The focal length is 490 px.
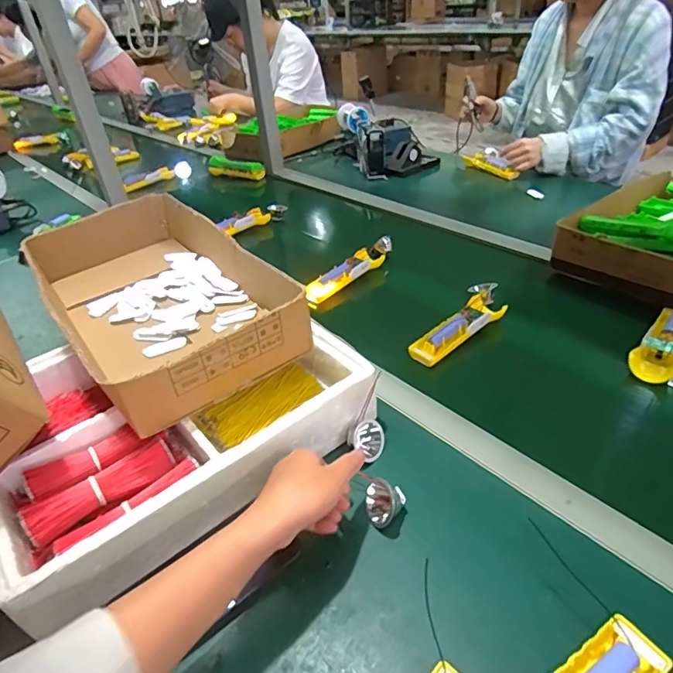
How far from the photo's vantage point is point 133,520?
41.6cm

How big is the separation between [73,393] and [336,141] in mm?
1053

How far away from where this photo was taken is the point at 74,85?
97.4 centimetres

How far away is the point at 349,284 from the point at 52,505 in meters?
0.537

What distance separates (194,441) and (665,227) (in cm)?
69.7

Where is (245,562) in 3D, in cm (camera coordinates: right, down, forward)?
(-6.6, 16.5, 36.0)

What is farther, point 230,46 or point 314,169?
point 230,46

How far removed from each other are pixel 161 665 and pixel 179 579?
0.165 ft

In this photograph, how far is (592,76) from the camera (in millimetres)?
1150

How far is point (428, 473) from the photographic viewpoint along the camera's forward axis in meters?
0.519

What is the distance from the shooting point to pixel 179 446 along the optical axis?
533 millimetres

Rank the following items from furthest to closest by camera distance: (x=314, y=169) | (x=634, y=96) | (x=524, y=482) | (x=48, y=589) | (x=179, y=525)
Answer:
1. (x=314, y=169)
2. (x=634, y=96)
3. (x=524, y=482)
4. (x=179, y=525)
5. (x=48, y=589)

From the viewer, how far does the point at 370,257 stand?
88.8cm

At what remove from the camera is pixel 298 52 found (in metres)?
1.816

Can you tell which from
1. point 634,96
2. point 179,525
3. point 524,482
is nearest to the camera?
point 179,525

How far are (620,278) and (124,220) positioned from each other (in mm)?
757

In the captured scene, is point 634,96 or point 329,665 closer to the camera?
point 329,665

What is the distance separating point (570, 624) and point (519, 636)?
1.57 inches

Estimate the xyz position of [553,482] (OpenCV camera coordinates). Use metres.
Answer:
(0.217, 0.146, 0.494)

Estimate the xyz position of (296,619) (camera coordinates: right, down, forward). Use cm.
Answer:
(-3.3, 23.6, 41.3)

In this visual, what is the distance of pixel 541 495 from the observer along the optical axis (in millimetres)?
485

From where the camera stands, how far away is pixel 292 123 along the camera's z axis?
146.9cm

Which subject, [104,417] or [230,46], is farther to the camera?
[230,46]
